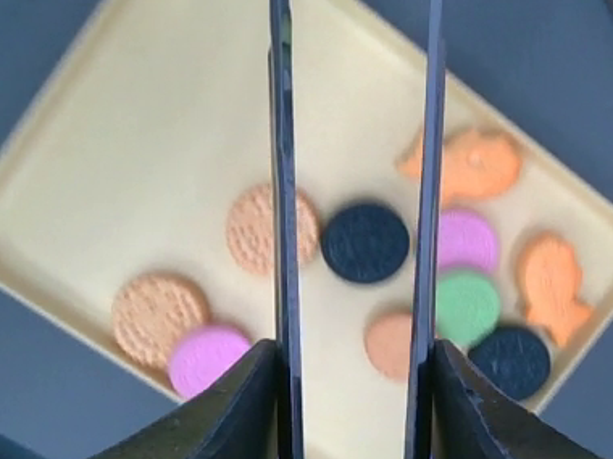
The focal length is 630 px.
After swapping the round orange cookie located at <157, 308> with the black cookie located at <365, 240>, is the round orange cookie located at <157, 308> on the right or left side of the black cookie located at <365, 240>, as seen by the camera?
Right
Would a robot that believes the black cookie located at <365, 240> is further left than the round orange cookie located at <157, 308> in this view be mistaken?
Yes
Were the tray located at <115, 181> exchanged with an item placed at the very middle of the picture, in which direction, right or left, would the item be carried?
Left
